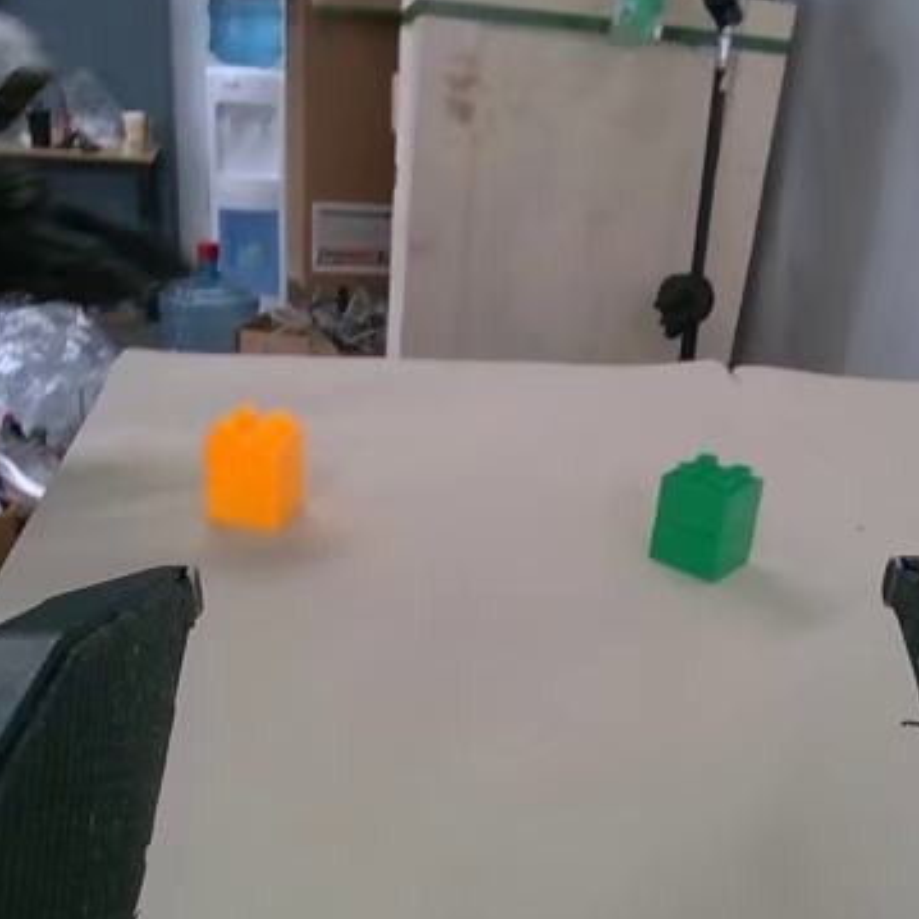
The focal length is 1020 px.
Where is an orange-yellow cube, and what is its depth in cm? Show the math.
Pixel: (252, 454)
Edges: (255, 413), (255, 528)
Span in pixels = 528 - 413 = 115 px
Real span: about 4.7 cm
Depth = focal length * real span / span in pixels = 1020 * 4.7 / 115 = 41.7 cm
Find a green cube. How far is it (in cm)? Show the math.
Pixel: (707, 497)
Edges: (695, 573), (718, 458)
Span in pixels = sqrt((718 - 695)^2 + (573 - 458)^2) = 117 px
Real span: about 4.9 cm
Depth = focal length * real span / span in pixels = 1020 * 4.9 / 117 = 42.7 cm
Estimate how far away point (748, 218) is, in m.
1.125
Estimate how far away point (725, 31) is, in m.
1.001
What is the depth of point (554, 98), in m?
1.037
